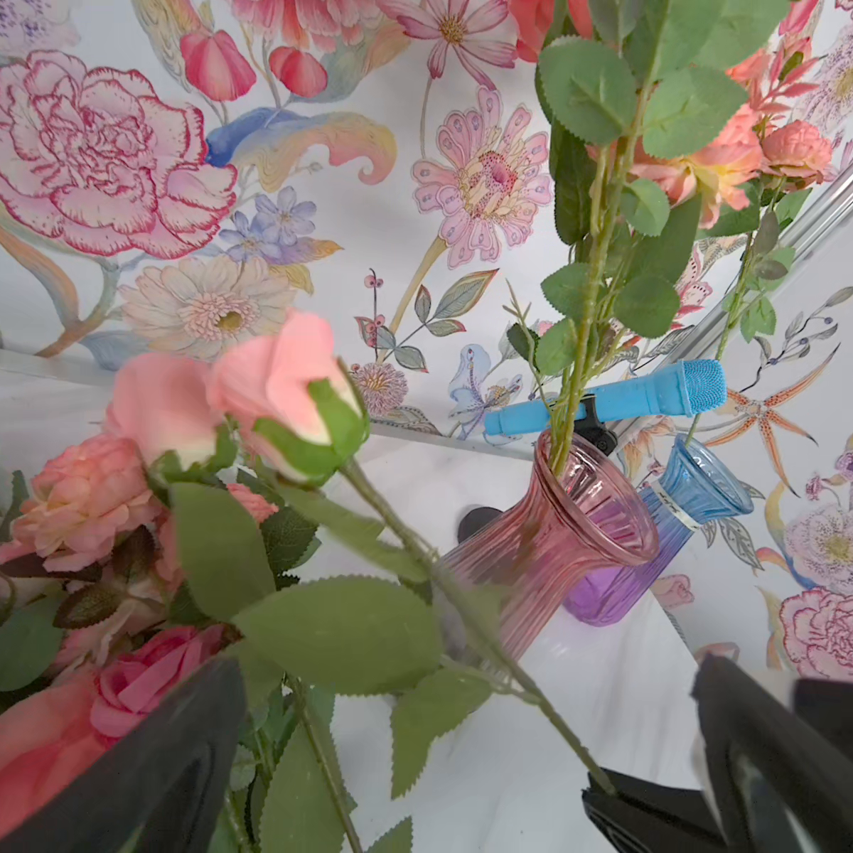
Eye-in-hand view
(1) Suppose the gripper picks items starting from the bottom of the frame and working up. Which of the blue microphone at (684,389) or the bloom at (67,137) does it pick first?
Solution: The blue microphone.
(2) A hand sweeping in sideways from the right side of the frame would come level with which one first, the bloom at (67,137) or the stem at (352,472)?
Solution: The stem.
(3) Sorting items by how far they are from the camera, closest first, does the bloom at (67,137) come after the stem at (352,472)?
Solution: Yes.
(4) If this photo were printed as a transparency, would the bloom at (67,137) appear on the left or right when viewed face-up?
Solution: Left.
(5) To crop away whatever lies beyond the blue microphone at (684,389), on the side opposite the stem at (352,472), which edge of the image would you trim, right or left?
Solution: Right.
